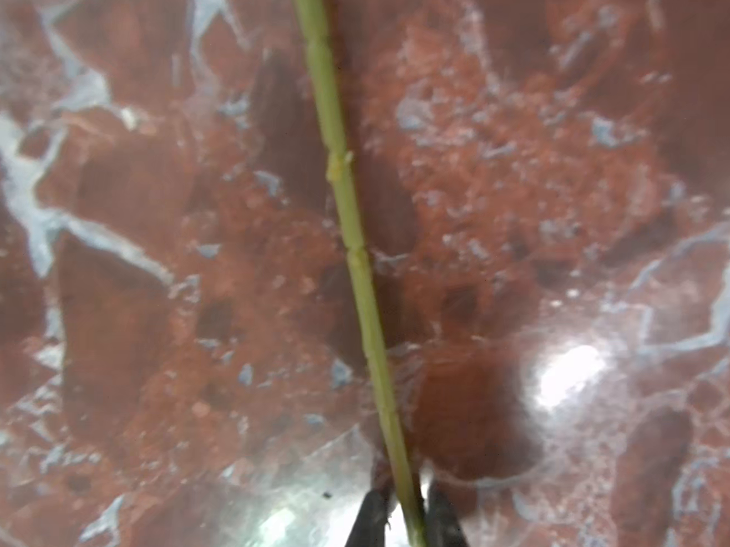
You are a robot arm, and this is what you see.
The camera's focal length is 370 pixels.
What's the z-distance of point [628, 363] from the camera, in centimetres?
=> 7.7
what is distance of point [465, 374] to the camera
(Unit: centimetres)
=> 8.4
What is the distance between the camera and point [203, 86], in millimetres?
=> 85
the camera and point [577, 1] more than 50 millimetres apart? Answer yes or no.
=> Yes.
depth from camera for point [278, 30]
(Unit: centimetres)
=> 8.0
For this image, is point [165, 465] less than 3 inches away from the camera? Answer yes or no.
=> No.
